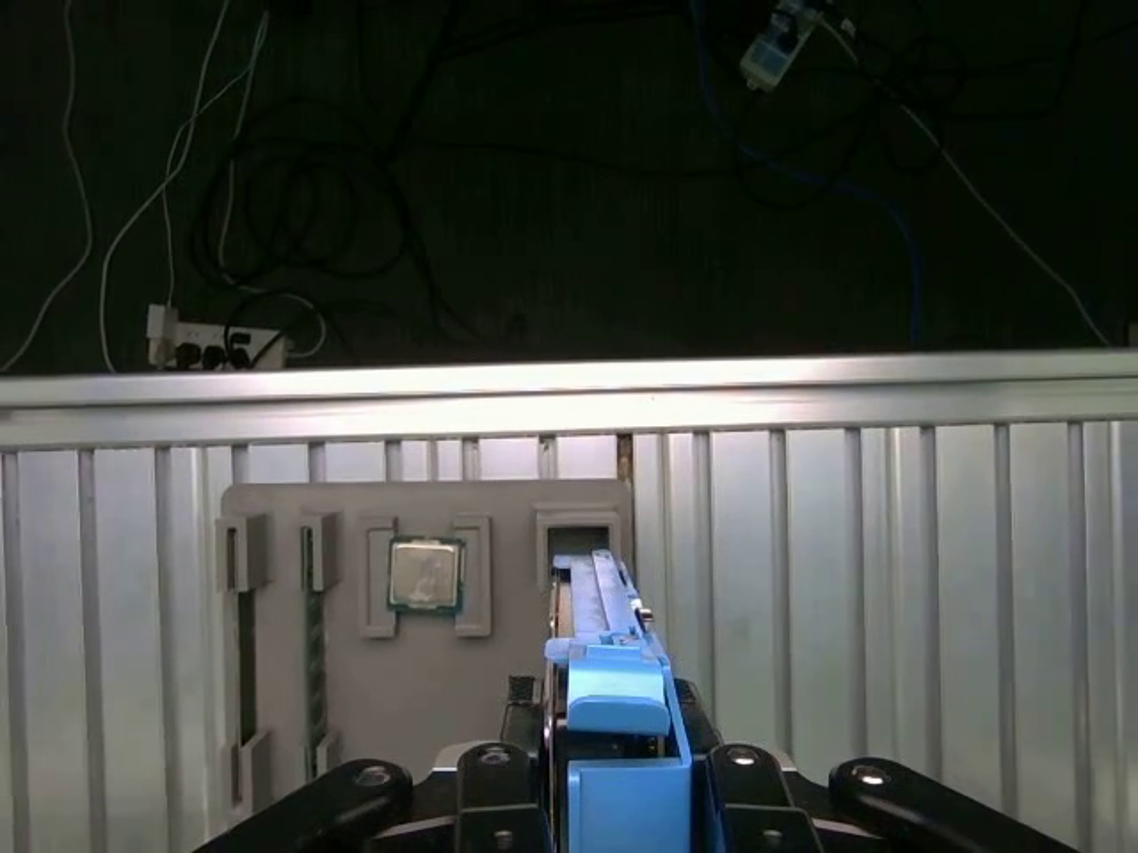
Does sliding the grey tray @ 518,516 across to the disk bring it closer to the camera or take it farther from the camera?
A) farther
B) closer
B
In this gripper camera view, is the CPU too wide to fit between fingers that open to 6cm?
A) No
B) Yes
A
does moving the disk to the CPU mean bringing it closer to the camera or farther from the camera?
A) closer
B) farther
B
